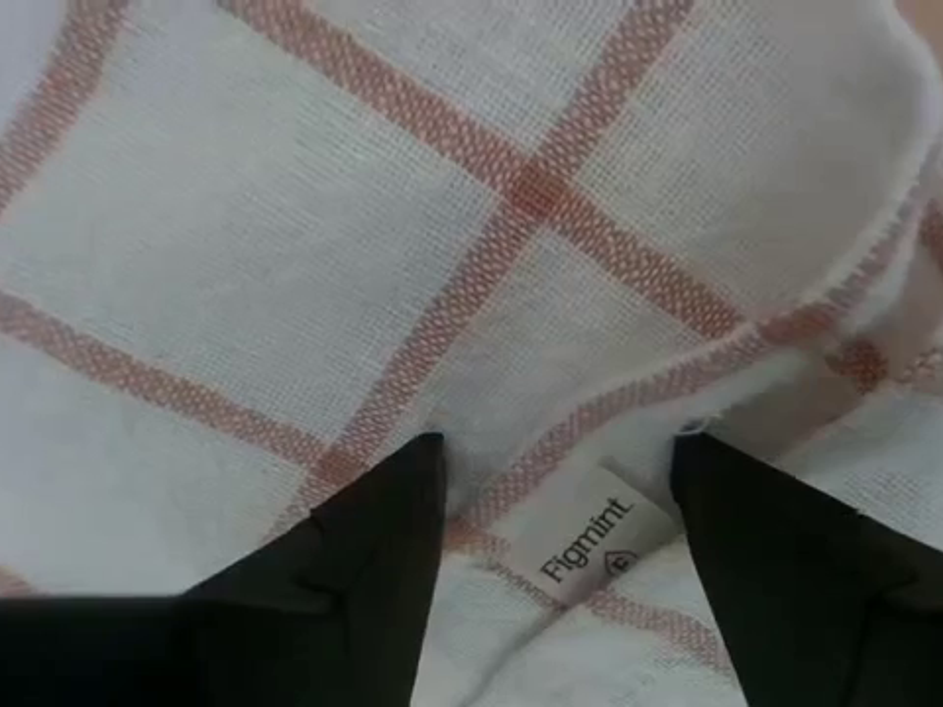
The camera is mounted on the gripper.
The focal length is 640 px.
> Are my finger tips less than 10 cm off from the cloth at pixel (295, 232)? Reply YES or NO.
YES
